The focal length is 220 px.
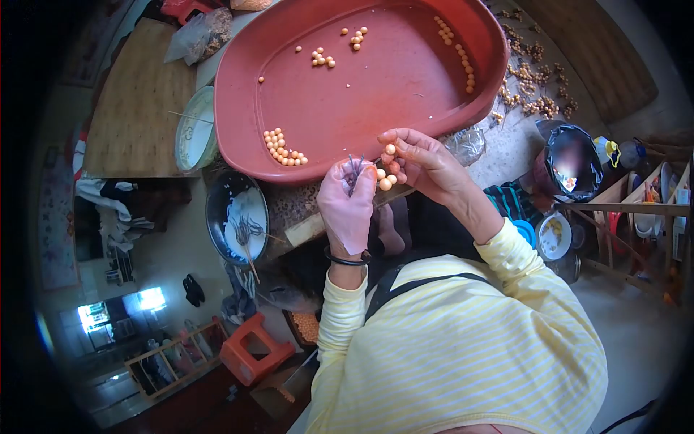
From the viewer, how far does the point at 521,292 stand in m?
0.257

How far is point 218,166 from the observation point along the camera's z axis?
0.417 metres

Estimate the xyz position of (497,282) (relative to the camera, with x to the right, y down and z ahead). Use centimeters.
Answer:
(23.4, 11.8, 34.2)

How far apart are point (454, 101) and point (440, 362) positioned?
35.9 centimetres

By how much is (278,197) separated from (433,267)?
12.25 inches

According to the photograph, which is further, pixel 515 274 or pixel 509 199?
pixel 509 199

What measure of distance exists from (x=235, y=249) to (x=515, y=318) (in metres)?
0.533

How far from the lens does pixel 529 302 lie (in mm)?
235

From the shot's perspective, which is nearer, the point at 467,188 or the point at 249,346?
the point at 467,188

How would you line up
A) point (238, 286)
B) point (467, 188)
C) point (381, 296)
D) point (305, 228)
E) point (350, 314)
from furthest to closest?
point (238, 286), point (305, 228), point (381, 296), point (350, 314), point (467, 188)

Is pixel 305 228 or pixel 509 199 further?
pixel 509 199

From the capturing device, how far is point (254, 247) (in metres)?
0.424

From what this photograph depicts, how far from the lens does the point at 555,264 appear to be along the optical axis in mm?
609

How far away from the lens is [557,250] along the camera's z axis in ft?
1.933

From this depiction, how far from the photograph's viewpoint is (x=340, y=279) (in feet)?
0.924

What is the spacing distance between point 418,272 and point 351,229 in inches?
6.18

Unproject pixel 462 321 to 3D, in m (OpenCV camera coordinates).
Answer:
(0.109, 0.120, 0.221)

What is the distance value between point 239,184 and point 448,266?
0.446 meters

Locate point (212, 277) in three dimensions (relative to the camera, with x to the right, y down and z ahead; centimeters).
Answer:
(-104.5, 40.2, 118.2)

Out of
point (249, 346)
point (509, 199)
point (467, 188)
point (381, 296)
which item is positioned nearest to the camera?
point (467, 188)

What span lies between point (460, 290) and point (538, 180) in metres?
0.714

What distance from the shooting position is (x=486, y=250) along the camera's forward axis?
0.309 m

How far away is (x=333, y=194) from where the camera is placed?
0.841 ft
